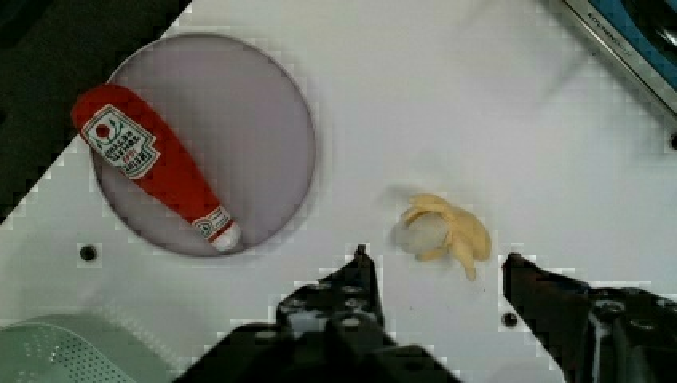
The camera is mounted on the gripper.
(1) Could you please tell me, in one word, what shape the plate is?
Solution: Round
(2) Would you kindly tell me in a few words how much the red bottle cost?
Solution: Sorry, the photo can't show that.
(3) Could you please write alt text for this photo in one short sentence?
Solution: A toy-like ketchup bottle rests on a plate near a peeled banana on a white table, with black gripper fingers in view.
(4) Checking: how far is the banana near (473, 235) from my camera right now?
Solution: About 0.536 metres.
